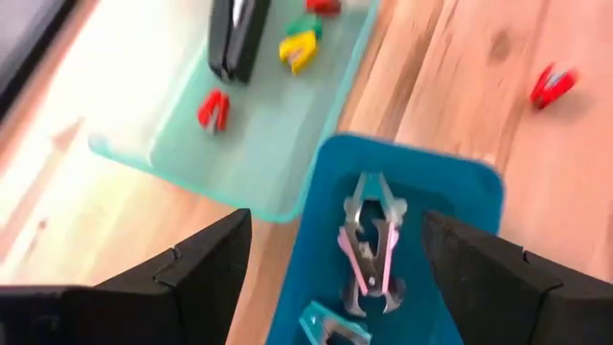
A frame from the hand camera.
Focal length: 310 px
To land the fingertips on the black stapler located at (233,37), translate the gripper 0.086 m left, 0.079 m up and 0.238 m forward.
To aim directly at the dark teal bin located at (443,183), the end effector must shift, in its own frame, down.
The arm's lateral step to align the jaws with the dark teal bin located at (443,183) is 0.099 m right.
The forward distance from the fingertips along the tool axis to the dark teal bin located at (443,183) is 0.137 m.
